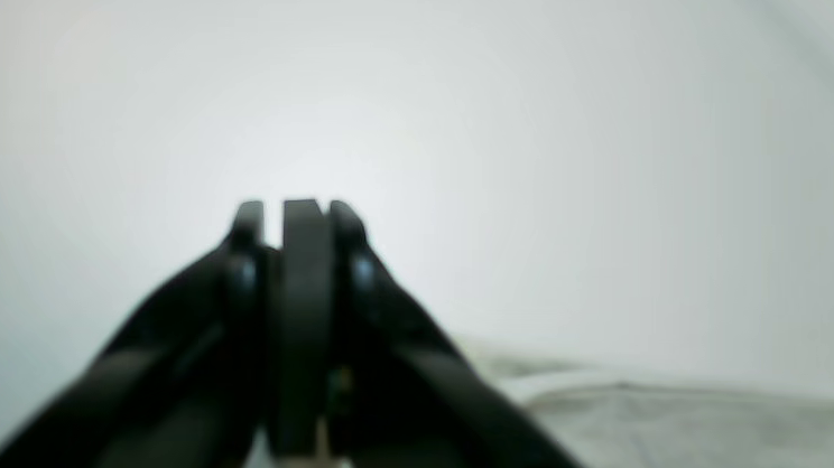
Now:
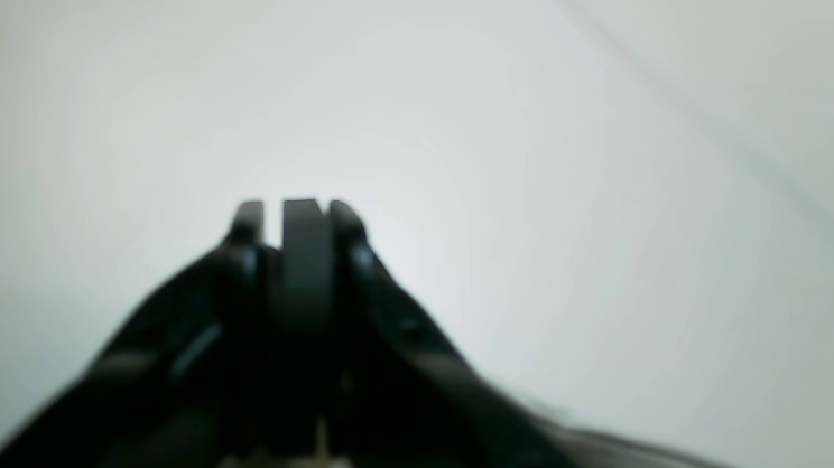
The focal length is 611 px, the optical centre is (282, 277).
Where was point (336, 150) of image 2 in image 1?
[284, 131]
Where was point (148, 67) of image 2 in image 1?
out of view
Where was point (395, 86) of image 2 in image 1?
[375, 23]
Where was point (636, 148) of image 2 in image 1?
[719, 119]
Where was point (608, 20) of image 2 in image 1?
out of view
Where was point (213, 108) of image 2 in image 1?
[98, 62]
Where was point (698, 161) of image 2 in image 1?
[804, 139]
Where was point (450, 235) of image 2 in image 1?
[446, 268]
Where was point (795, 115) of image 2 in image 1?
out of view
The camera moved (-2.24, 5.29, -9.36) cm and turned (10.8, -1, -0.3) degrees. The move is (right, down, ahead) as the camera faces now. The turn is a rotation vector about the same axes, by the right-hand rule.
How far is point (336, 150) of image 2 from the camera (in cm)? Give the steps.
In image 1: (284, 131)
Lens distortion: small
Without the rotation = (284, 131) rotated by (-10.8, 1, 0.3) degrees = (295, 249)
Parallax in y = 249 - 150 = 99 px
Pixels from centre = 249 - 277 = -28 px
Depth = (focal length * move down - pixels from centre * move ahead) / parallax = (611 * 5.29 - (-28) * (-9.36)) / 99 = (3232.19 - 262.08) / 99 = 2970.11 / 99 = 30.0 cm
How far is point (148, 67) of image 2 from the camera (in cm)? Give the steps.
In image 1: out of view, so can't triangulate
Depth: about 31.5 cm
